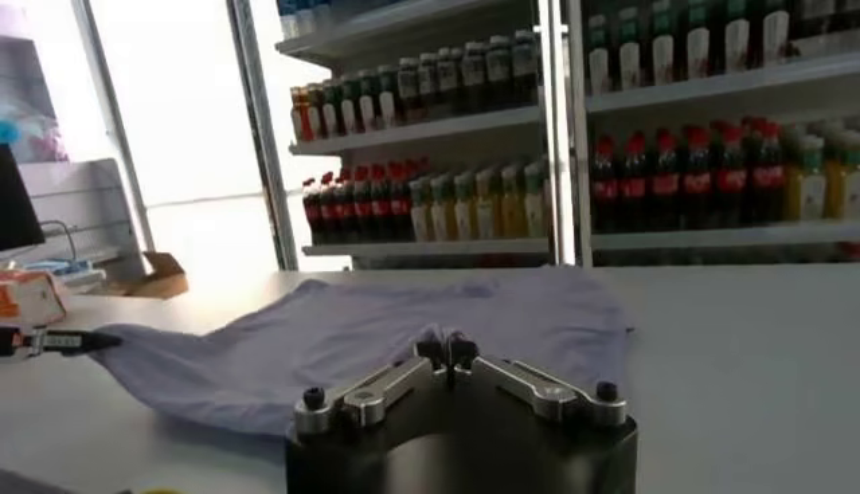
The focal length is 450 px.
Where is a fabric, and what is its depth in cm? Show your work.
Location: (229, 377)
Opposite edges: (121, 383), (620, 310)
Size in the image = √((620 − 121)² + (383 − 310)²) = 504 px
Physical size ≈ 57.1 cm
Distance from the camera = focal length × physical size / size in the image = 450 × 57.1 / 504 = 51.0 cm
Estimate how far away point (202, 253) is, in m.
2.831
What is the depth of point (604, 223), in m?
1.188
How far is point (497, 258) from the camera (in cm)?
148.7
